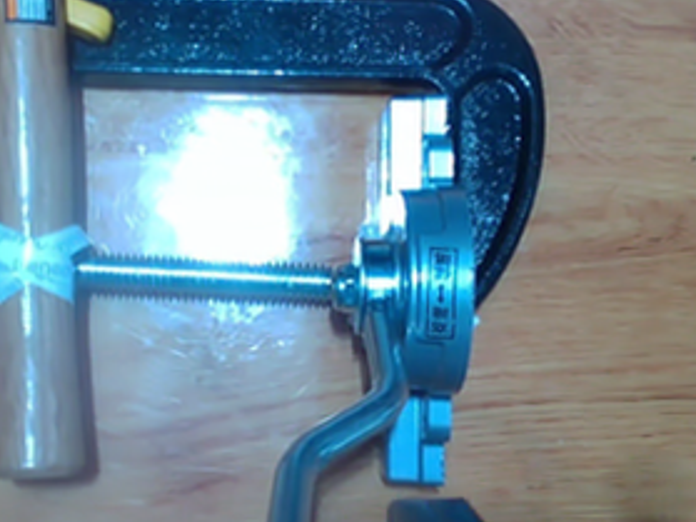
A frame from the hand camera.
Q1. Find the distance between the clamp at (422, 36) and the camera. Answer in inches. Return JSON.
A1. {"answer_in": 18.3}

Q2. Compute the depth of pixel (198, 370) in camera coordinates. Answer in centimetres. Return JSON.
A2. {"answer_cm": 45.7}

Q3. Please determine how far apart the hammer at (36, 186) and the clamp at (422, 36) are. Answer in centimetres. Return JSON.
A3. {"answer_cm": 16.8}

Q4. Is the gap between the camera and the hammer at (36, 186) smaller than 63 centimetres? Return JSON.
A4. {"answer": true}

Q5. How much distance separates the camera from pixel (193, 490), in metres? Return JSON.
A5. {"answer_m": 0.453}

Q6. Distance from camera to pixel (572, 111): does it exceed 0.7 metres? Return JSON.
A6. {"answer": false}

